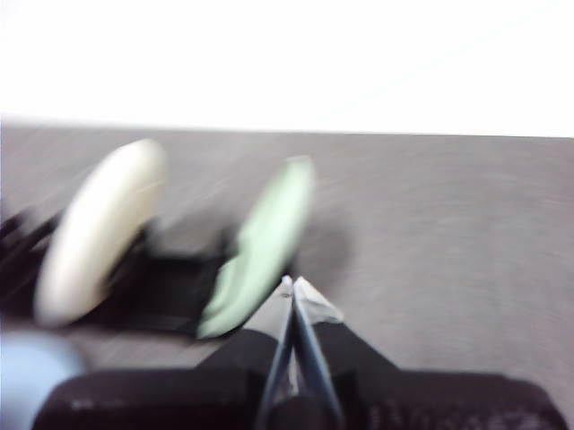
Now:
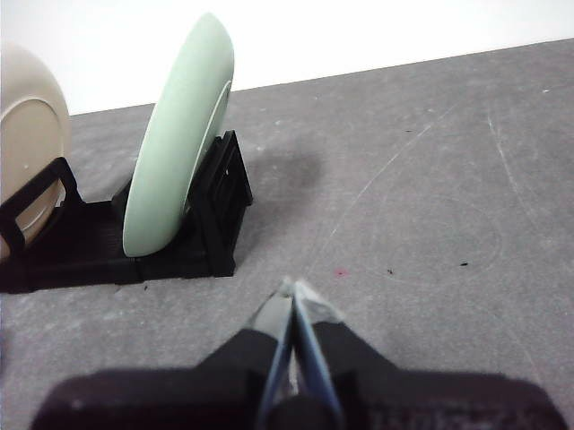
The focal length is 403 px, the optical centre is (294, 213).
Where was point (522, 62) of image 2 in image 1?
[542, 160]
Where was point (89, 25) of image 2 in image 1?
[162, 52]
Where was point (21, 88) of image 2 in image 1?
[144, 184]
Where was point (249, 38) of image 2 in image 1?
[305, 88]
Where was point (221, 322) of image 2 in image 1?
hidden
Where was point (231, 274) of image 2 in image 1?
hidden
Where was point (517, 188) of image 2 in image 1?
[511, 311]
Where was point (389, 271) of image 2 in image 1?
hidden
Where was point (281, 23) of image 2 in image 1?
[335, 82]
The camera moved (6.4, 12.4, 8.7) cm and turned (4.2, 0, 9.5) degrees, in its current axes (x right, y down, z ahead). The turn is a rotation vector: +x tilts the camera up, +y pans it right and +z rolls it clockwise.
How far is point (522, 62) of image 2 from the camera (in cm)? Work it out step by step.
In image 1: (542, 160)
Lens distortion: small
Corrected for the turn = (542, 160) rotated by (-4.2, 0, -9.5) degrees = (530, 150)
Disparity in y = 150 - 62 = 88 px
Pixels from centre = 150 - 213 = -63 px
Depth = (focal length * move down - pixels from centre * move ahead) / disparity = (403 * 12.4 - (-63) * 8.7) / 88 = (4997.2 - (-548.1)) / 88 = 5545.3 / 88 = 63.0 cm
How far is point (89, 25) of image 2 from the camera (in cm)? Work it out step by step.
In image 1: (162, 52)
Lens distortion: small
Corrected for the turn = (162, 52) rotated by (-4.2, 0, -9.5) degrees = (143, 108)
Disparity in y = 108 - 25 = 83 px
Pixels from centre = 108 - 213 = -105 px
Depth = (focal length * move down - pixels from centre * move ahead) / disparity = (403 * 12.4 - (-105) * 8.7) / 83 = (4997.2 - (-913.5)) / 83 = 5910.7 / 83 = 71.2 cm
